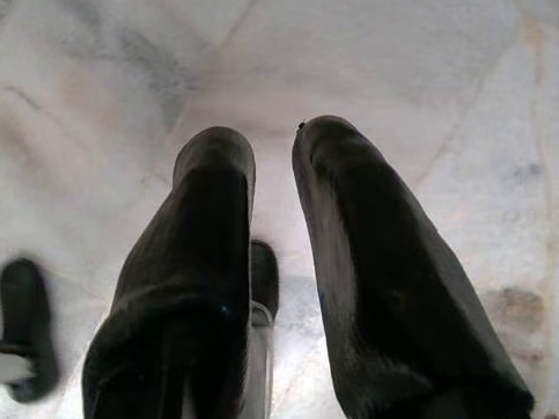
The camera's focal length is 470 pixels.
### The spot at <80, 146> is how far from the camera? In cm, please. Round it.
It's about 62 cm away.

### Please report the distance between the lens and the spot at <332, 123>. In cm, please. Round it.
9 cm or so.

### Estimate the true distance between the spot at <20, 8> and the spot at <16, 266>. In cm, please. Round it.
35 cm or so.

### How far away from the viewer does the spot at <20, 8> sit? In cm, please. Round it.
Estimated at 61 cm.

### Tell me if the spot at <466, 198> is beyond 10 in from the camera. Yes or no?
yes

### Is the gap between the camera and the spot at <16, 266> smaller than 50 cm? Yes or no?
no

